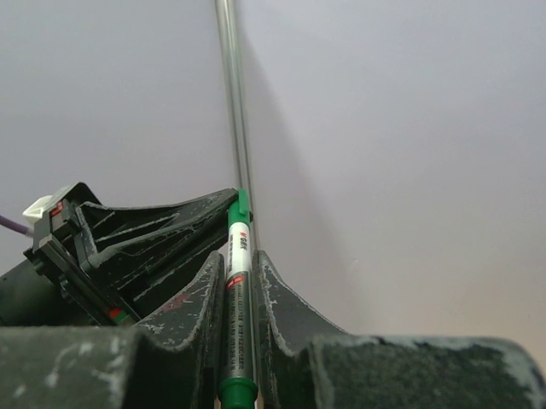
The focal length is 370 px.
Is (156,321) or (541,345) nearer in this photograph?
(156,321)

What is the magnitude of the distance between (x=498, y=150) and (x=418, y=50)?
21.4 centimetres

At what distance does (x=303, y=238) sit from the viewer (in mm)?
841

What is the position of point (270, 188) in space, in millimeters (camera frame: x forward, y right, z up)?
(875, -8, 37)

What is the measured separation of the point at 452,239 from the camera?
65.9 centimetres

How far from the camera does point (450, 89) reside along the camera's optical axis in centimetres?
62.8

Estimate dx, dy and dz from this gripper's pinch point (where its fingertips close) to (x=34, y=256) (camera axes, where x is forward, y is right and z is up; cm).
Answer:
(2.8, -10.7, -0.4)

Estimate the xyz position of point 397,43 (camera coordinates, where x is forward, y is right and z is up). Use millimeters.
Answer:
(667, 219, 285)

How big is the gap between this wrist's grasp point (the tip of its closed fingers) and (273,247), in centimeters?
74.9

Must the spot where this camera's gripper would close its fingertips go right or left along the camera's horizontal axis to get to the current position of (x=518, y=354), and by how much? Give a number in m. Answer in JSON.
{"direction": "right", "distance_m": 0.036}

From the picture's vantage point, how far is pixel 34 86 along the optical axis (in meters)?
0.535

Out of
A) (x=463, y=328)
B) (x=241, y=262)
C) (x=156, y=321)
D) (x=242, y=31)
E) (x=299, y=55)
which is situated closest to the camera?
(x=156, y=321)

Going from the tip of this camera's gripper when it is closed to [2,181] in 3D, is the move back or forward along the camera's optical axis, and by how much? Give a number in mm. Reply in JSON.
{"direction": "forward", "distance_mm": 351}

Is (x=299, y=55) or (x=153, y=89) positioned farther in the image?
(x=299, y=55)

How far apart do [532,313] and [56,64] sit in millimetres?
854

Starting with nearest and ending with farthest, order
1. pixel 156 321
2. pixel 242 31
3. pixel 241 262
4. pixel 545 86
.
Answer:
pixel 156 321, pixel 241 262, pixel 545 86, pixel 242 31

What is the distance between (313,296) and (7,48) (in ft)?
2.392

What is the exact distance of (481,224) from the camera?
0.631 meters

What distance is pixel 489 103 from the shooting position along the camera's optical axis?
600 millimetres

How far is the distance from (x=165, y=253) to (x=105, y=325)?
0.049 metres

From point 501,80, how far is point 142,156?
61.5cm

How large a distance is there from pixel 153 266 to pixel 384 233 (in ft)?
1.991

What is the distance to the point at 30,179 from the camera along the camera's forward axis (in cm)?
52.7

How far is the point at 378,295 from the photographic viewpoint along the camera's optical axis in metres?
0.754

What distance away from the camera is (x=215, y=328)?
0.315ft

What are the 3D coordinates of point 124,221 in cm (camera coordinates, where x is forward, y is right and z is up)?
(22.4, -9.3, -1.1)

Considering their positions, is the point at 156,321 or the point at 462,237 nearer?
the point at 156,321
